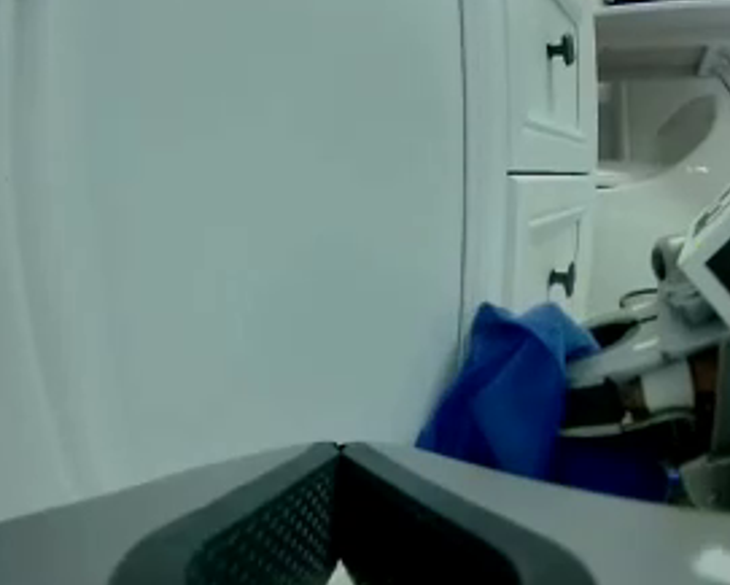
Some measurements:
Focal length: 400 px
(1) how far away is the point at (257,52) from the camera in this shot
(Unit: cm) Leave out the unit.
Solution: 11.0
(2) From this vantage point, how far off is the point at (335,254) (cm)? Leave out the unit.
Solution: 15.5
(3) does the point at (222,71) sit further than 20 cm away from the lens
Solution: Nope
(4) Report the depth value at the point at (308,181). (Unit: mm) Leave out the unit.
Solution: 138
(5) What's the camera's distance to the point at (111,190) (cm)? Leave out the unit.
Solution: 8.6
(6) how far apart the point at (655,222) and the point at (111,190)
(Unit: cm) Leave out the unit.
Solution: 84.4
